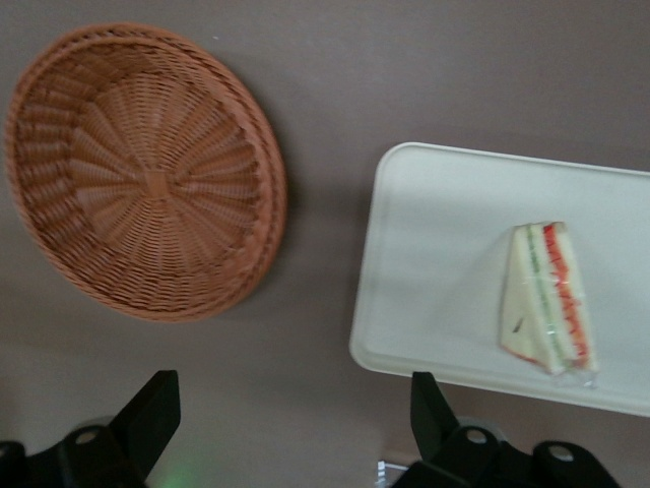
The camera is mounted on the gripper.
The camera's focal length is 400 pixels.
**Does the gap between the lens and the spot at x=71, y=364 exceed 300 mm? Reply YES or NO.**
YES

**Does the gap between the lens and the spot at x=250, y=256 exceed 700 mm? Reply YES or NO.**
NO

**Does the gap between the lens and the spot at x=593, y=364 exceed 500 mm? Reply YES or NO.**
NO

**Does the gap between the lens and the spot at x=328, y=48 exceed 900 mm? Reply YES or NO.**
NO

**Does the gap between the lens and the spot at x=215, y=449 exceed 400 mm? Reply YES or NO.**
YES

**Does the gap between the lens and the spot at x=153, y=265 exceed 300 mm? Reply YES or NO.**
YES

